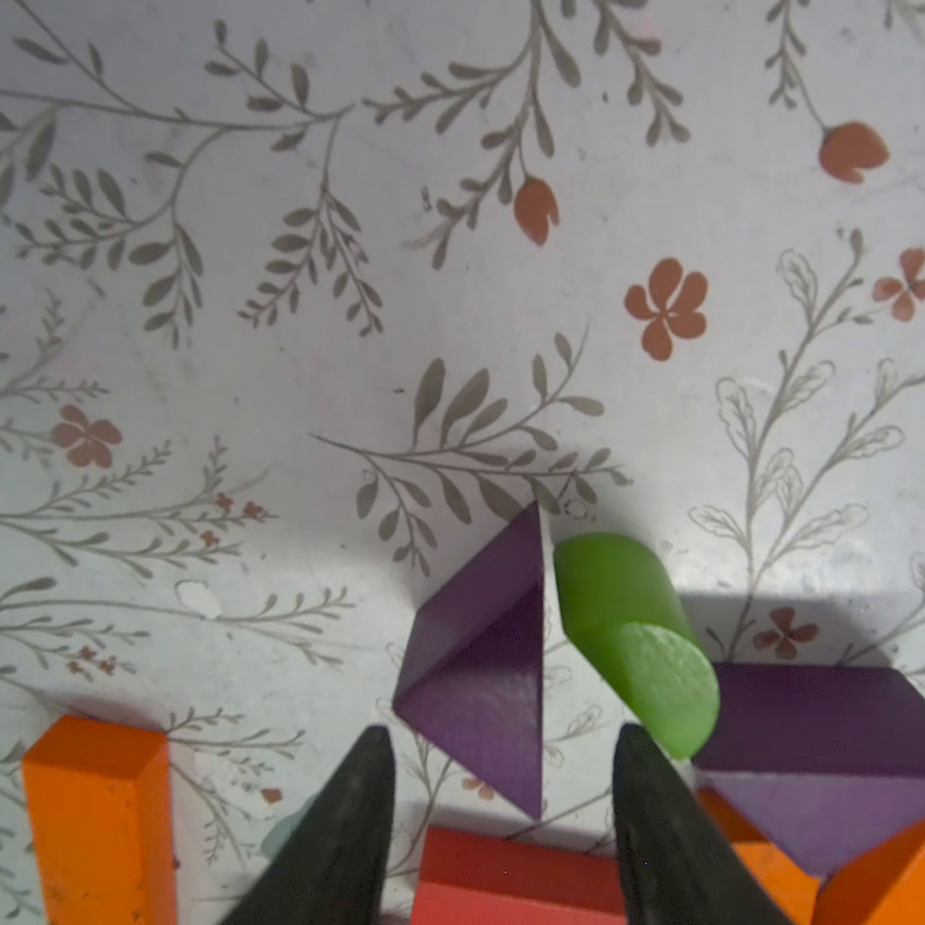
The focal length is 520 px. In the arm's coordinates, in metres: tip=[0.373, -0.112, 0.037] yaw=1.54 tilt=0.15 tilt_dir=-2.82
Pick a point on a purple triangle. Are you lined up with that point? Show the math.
Purple triangle: pixel (488, 680)
Going straight down, the gripper lands at: (514, 728)
Gap right in the image ≈ -0.005 m
Gap up in the image ≈ 0.010 m
Image right, in the arm's axes = (cos(yaw), sin(yaw)) = (cos(1.54), sin(1.54)) = (0.031, 1.000)
Image up, in the arm's axes = (-sin(yaw), cos(yaw)) = (-1.000, 0.031)
Move = gap right × image right + gap up × image up = -0.005 × (0.031, 1.000) + 0.010 × (-1.000, 0.031) = (-0.010, -0.005) m
Target = tip + move = (0.373, -0.112) + (-0.010, -0.005) = (0.363, -0.117) m
Length of the move = √((-0.010)² + (-0.005)²) = 0.011 m
Lined up (within 0.02 m)? 0.011 < 0.02, so yes
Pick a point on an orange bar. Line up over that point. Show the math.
Orange bar: pixel (95, 819)
Going straight down, the gripper lands at: (514, 728)
Gap right in the image ≈ -0.107 m
Gap up in the image ≈ -0.044 m
Image right, in the arm's axes = (cos(yaw), sin(yaw)) = (cos(1.54), sin(1.54)) = (0.031, 1.000)
Image up, in the arm's axes = (-sin(yaw), cos(yaw)) = (-1.000, 0.031)
Move = gap right × image right + gap up × image up = -0.107 × (0.031, 1.000) + (-0.044) × (-1.000, 0.031) = (0.041, -0.108) m
Target = tip + move = (0.373, -0.112) + (0.041, -0.108) = (0.414, -0.220) m
Length of the move = √(0.041² + (-0.108)²) = 0.116 m
Lined up before the move (within 0.02 m)? 0.116 ≥ 0.02, so no
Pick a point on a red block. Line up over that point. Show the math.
Red block: pixel (511, 872)
Going straight down, the gripper lands at: (514, 728)
Gap right in the image ≈ -0.002 m
Gap up in the image ≈ -0.067 m
Image right, in the arm's axes = (cos(yaw), sin(yaw)) = (cos(1.54), sin(1.54)) = (0.031, 1.000)
Image up, in the arm's axes = (-sin(yaw), cos(yaw)) = (-1.000, 0.031)
Move = gap right × image right + gap up × image up = -0.002 × (0.031, 1.000) + (-0.067) × (-1.000, 0.031) = (0.067, -0.004) m
Target = tip + move = (0.373, -0.112) + (0.067, -0.004) = (0.440, -0.116) m
Length of the move = √(0.067² + (-0.004)²) = 0.067 m
Lined up before the move (within 0.02 m)? 0.067 ≥ 0.02, so no
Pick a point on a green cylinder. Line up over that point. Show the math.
Green cylinder: pixel (634, 634)
Going straight down, the gripper lands at: (514, 728)
Gap right in the image ≈ 0.022 m
Gap up in the image ≈ 0.020 m
Image right, in the arm's axes = (cos(yaw), sin(yaw)) = (cos(1.54), sin(1.54)) = (0.031, 1.000)
Image up, in the arm's axes = (-sin(yaw), cos(yaw)) = (-1.000, 0.031)
Move = gap right × image right + gap up × image up = 0.022 × (0.031, 1.000) + 0.020 × (-1.000, 0.031) = (-0.019, 0.023) m
Target = tip + move = (0.373, -0.112) + (-0.019, 0.023) = (0.354, -0.089) m
Length of the move = √((-0.019)² + 0.023²) = 0.030 m
Lined up before the move (within 0.02 m)? 0.030 ≥ 0.02, so no
